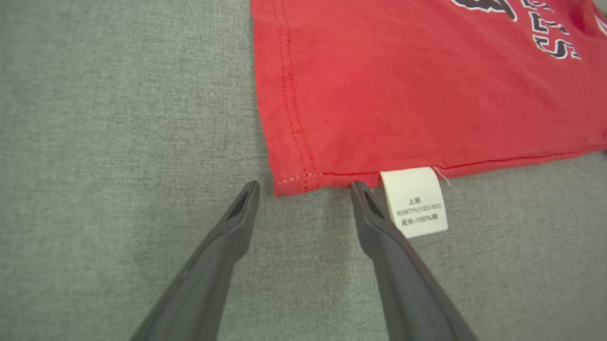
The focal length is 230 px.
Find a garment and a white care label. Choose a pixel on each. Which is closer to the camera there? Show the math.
Garment: at (454, 85), depth: about 13.5 cm
White care label: at (411, 186), depth: about 10.3 cm
Depths: 10.3 < 13.5
Closer to the camera: white care label
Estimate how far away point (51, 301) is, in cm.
7.6
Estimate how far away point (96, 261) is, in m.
0.08
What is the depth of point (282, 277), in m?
0.09
